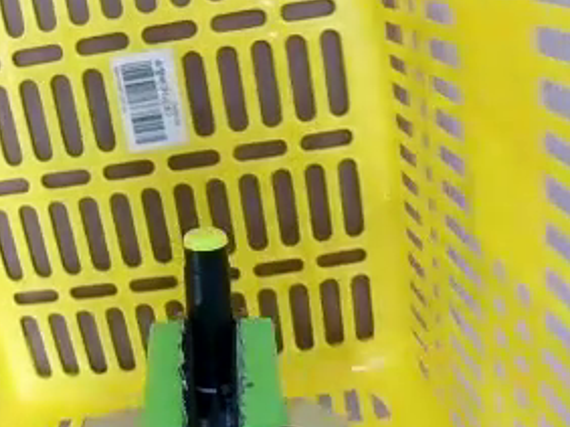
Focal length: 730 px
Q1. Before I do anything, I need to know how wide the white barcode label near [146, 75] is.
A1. Approximately 0.023 metres.

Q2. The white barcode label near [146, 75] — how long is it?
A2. Approximately 0.039 metres.

